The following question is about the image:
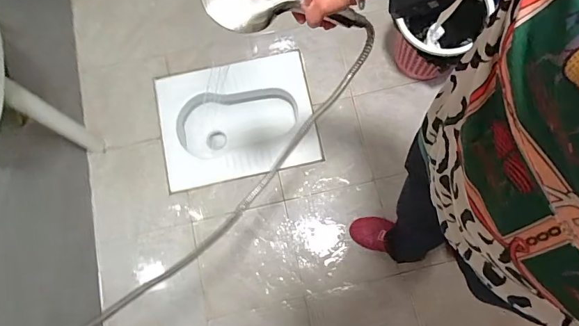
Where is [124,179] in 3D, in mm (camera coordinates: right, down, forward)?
(-550, 56, 1336)

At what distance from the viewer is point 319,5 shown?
53.5cm

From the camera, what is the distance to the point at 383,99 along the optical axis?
1.33m

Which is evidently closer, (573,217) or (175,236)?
(573,217)

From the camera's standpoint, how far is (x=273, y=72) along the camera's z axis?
1400 mm

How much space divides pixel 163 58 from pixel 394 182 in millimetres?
934

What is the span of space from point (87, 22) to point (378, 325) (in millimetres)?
1413

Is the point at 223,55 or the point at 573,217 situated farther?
the point at 223,55

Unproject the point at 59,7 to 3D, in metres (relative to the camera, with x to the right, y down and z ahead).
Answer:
(-0.791, -0.537, 1.401)

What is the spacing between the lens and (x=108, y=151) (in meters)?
1.33

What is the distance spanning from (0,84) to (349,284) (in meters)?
1.04

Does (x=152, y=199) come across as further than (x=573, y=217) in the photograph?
Yes

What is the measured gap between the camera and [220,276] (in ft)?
4.12

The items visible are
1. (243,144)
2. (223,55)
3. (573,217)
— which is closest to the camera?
(573,217)

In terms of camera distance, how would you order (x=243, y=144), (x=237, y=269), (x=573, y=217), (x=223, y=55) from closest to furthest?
(x=573, y=217) < (x=237, y=269) < (x=223, y=55) < (x=243, y=144)

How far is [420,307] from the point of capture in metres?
1.20

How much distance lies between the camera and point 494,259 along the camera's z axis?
344 mm

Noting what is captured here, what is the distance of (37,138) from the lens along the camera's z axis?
1.10 m

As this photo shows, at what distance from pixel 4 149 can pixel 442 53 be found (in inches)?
46.71

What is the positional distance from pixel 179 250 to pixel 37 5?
95.5cm

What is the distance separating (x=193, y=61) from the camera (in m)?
1.39

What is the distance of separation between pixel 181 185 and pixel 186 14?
0.58 m

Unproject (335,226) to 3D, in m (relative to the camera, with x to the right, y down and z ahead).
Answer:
(0.149, 0.208, 1.263)
